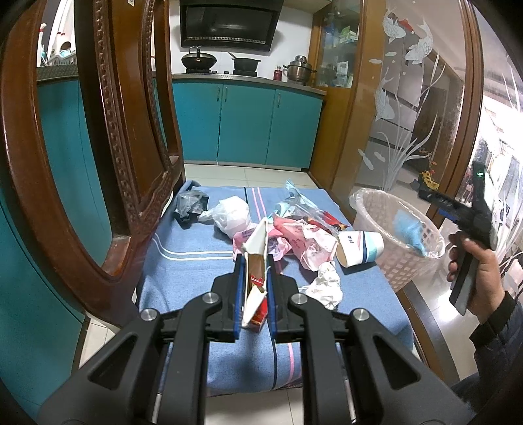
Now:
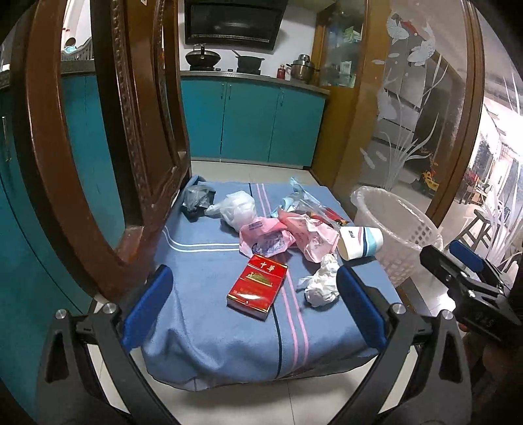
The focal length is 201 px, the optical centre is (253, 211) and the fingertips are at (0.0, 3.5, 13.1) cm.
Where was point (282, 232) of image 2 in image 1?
[277, 240]
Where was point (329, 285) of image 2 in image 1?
[327, 295]
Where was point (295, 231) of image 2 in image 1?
[291, 238]
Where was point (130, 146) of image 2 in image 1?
[115, 153]
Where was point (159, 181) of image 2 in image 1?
[148, 188]
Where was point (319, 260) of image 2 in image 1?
[317, 268]
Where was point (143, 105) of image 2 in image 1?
[131, 109]
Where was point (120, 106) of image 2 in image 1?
[103, 111]
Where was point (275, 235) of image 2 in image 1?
[270, 243]
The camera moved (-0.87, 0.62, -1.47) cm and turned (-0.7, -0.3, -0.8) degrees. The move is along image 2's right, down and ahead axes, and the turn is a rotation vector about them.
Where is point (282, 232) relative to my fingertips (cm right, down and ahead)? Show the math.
In image 1: (277, 240)
Lens distortion: small
Corrected for the turn = (277, 240) rotated by (0.7, 0.3, 0.8) degrees = (278, 238)
Shift in y = 238 − 232 = 6 px, too small to triangulate
Depth by eye ≈ 32.2 cm
Right of the camera = (x − centre x) × depth ÷ focal length = (282 − 253) × 32.2 ÷ 201 = 4.6 cm
Down from the camera = (y − centre y) × depth ÷ focal length = (232 − 211) × 32.2 ÷ 201 = 3.4 cm
From the fingertips = (right, down, depth) − fingertips = (4.6, 3.4, 32.2) − (0.0, 3.5, 13.1) = (4.6, -0.1, 19.1) cm
Between the fingers? no
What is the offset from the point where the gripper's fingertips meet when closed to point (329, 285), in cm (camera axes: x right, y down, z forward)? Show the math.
In image 1: (327, 295)
Lens distortion: too large to triangulate
Depth by eye ≈ 23.8 cm
Right of the camera ≈ 10.1 cm
Down from the camera ≈ 9.7 cm
From the fingertips = (right, down, depth) − fingertips = (10.1, 9.7, 23.8) − (0.0, 3.5, 13.1) = (10.1, 6.2, 10.7) cm
Between the fingers? no
